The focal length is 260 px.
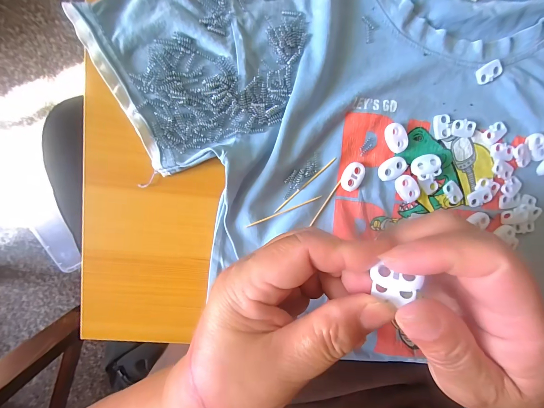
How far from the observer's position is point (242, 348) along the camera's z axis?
11.1 centimetres

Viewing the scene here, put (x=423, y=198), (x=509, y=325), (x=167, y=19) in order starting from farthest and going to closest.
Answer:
(x=423, y=198)
(x=167, y=19)
(x=509, y=325)

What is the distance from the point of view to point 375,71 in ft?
0.618

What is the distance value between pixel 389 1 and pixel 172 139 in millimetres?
181

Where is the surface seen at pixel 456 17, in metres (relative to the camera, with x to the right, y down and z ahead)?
(0.133, -0.133, 0.183)

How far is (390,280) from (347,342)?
3.3 centimetres

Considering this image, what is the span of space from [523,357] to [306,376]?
0.087 m

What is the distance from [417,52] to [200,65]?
0.156 metres

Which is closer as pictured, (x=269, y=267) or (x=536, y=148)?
(x=269, y=267)

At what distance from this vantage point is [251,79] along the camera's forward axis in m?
0.184

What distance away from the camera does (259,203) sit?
0.191 metres

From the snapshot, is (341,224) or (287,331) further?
(341,224)

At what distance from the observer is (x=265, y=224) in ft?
0.643

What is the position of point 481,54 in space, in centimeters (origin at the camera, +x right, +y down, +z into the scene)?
(15.6, -11.1, 18.8)

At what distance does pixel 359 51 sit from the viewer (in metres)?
0.188

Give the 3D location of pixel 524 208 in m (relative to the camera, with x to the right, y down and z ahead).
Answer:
(0.204, 0.004, 0.199)

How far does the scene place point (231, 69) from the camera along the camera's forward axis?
0.602 feet

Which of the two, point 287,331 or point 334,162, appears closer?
point 287,331

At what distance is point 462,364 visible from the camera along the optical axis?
102 mm

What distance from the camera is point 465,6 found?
18.1cm

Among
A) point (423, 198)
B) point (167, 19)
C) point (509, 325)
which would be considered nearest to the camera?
point (509, 325)

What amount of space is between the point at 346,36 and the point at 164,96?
135 millimetres

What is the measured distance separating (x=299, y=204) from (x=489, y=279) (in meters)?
0.120
